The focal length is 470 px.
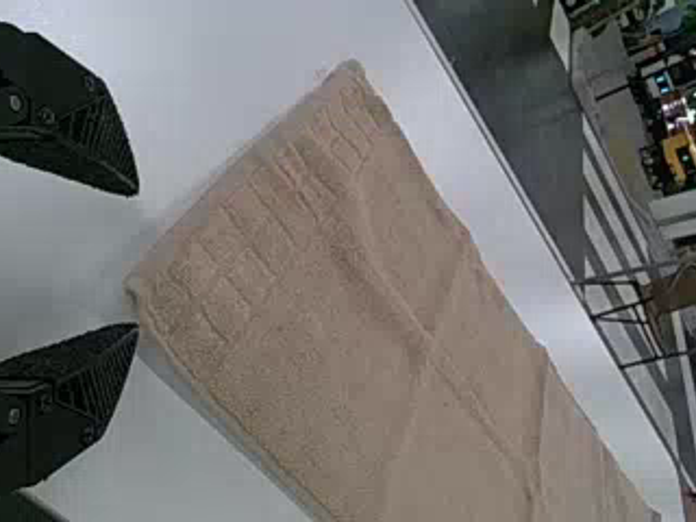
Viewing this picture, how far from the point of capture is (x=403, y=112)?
49.2cm

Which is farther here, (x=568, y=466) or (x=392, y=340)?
(x=568, y=466)

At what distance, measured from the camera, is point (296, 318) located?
29.8cm

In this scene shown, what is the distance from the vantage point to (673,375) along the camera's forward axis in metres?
5.838

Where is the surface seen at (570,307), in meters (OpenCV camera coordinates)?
(0.330, 0.070, 0.732)

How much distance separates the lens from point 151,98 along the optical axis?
261mm

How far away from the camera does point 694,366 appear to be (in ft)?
23.035

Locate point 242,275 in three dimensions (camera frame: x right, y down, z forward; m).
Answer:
(-0.062, 0.008, 0.272)

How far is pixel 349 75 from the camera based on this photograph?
421 mm

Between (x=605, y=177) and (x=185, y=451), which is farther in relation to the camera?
(x=605, y=177)

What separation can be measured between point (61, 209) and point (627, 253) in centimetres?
627.7

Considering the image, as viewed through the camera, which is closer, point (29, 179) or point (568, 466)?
point (29, 179)

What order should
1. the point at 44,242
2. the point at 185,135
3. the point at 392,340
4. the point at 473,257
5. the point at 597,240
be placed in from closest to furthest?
the point at 44,242, the point at 185,135, the point at 392,340, the point at 473,257, the point at 597,240

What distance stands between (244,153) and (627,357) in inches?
189.07

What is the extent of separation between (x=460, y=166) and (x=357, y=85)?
0.622ft

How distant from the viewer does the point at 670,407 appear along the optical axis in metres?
5.296

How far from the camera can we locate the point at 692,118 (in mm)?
8398

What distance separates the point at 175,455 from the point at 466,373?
0.955 feet

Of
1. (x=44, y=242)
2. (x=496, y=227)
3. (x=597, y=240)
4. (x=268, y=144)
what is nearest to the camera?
(x=44, y=242)

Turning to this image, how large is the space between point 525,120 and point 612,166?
3056 mm

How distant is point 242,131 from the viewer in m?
0.308

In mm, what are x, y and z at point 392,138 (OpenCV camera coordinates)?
(41, -116, 448)

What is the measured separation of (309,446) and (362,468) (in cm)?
4.8
